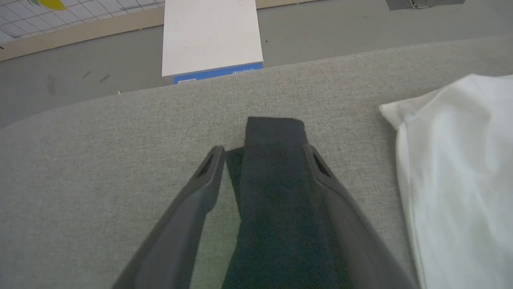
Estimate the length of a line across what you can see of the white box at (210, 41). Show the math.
Physical size ≈ 23.0 cm
Endpoints: (162, 41), (260, 41)
Apparent size = 260 - 162 = 98 px
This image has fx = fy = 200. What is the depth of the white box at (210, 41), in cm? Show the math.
Depth = focal length × physical size / apparent size = 200 × 23.0 / 98 = 46.9 cm
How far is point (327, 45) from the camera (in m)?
0.575
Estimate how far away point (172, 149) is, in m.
0.147
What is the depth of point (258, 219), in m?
0.119
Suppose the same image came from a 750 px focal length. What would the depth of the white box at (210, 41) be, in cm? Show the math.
Depth = focal length × physical size / apparent size = 750 × 23.0 / 98 = 176.0 cm
